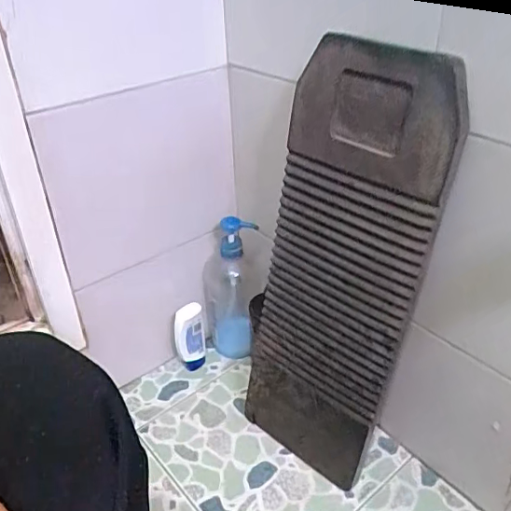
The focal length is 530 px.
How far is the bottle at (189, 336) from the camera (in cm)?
87.3
